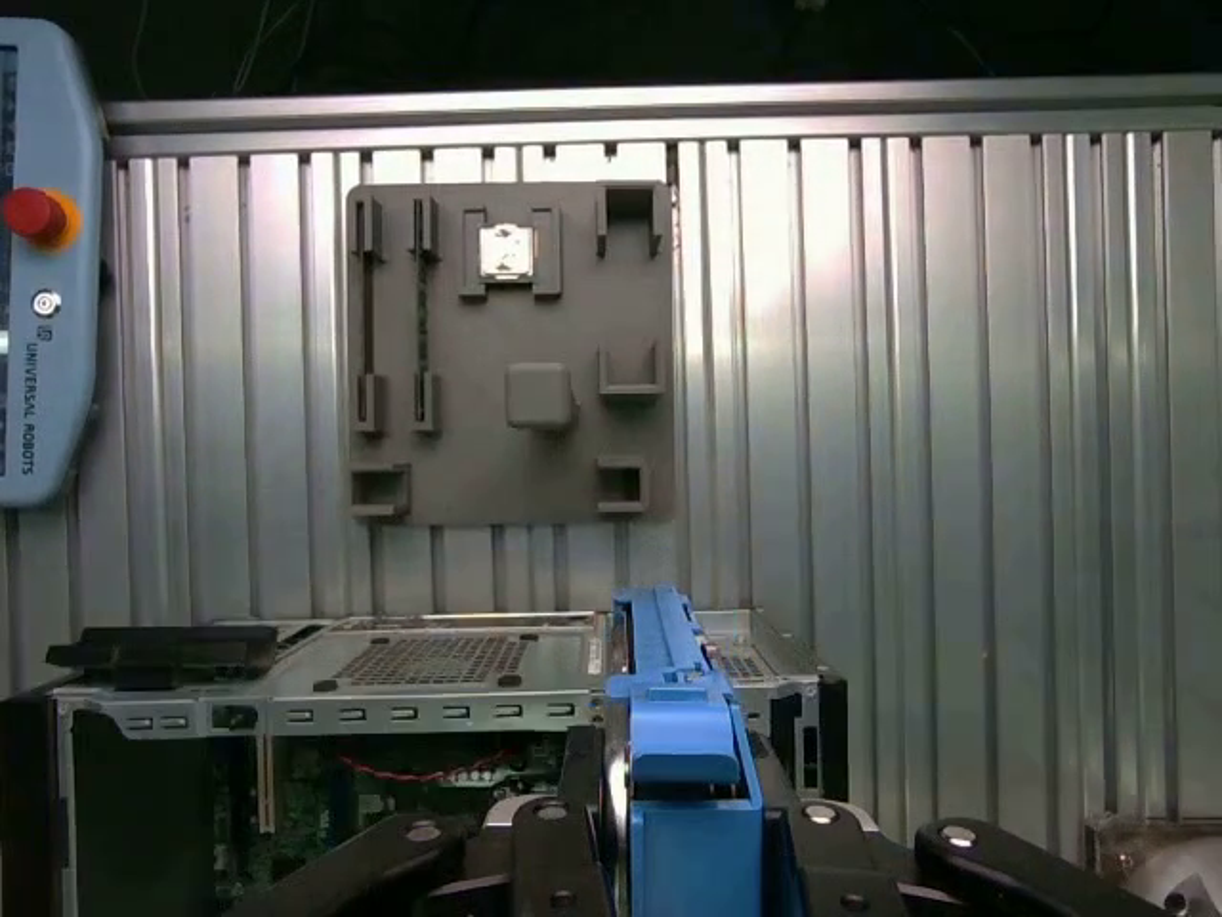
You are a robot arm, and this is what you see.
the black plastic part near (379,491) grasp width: 3.4 centimetres.
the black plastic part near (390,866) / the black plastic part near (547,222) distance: 42.5 centimetres.
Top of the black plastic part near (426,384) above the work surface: 3.0 centimetres.
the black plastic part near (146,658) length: 9.6 centimetres.
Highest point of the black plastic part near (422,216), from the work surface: 3.0 centimetres.
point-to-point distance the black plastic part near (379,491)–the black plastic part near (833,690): 28.5 centimetres.
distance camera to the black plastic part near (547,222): 46.9 centimetres.
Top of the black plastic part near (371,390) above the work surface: 2.8 centimetres.
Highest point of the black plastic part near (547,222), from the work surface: 1.9 centimetres.
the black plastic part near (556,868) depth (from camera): 9.7 centimetres.
